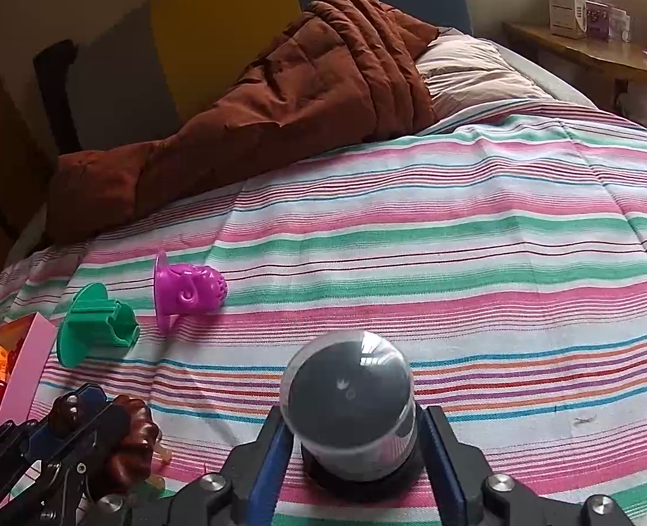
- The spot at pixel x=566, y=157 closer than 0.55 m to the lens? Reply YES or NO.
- YES
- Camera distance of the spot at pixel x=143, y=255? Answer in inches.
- That's 12.4 in.
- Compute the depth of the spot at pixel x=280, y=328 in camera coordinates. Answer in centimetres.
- It's about 20.8 cm away.
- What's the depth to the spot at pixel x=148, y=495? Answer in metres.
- Its depth is about 0.146 m.
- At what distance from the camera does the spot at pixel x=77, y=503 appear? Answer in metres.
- About 0.094 m.
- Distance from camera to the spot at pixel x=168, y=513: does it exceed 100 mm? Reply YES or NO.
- NO
